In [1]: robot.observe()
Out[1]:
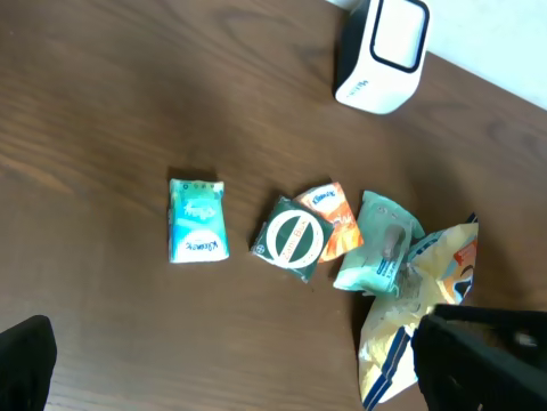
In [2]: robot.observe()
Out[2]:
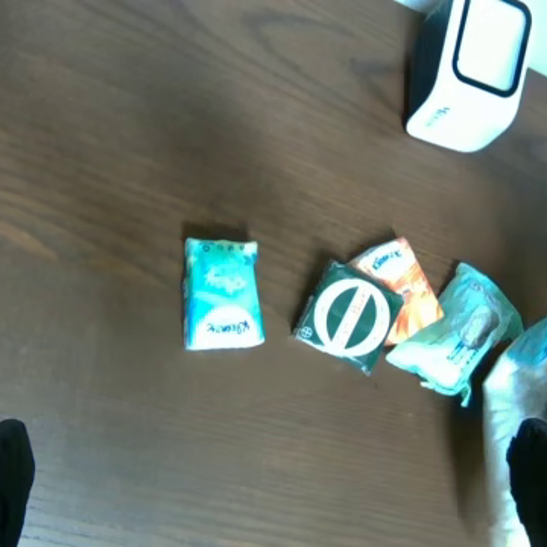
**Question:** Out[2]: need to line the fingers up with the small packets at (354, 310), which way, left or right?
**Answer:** Right.

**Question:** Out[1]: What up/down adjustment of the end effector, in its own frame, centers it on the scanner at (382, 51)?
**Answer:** 0.045 metres up.

